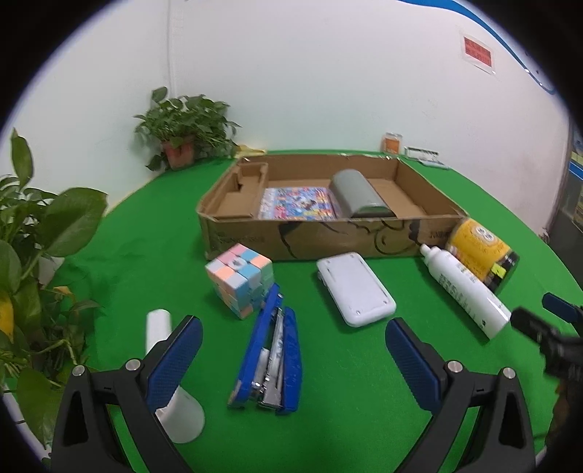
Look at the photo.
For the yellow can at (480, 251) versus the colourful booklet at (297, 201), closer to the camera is the yellow can.
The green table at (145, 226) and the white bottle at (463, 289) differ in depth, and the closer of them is the white bottle.
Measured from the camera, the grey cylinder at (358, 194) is 329mm away.
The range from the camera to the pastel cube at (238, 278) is 243mm.
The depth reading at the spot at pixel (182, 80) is 769mm.
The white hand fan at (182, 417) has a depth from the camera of 133mm.
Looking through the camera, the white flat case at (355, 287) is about 268mm away.
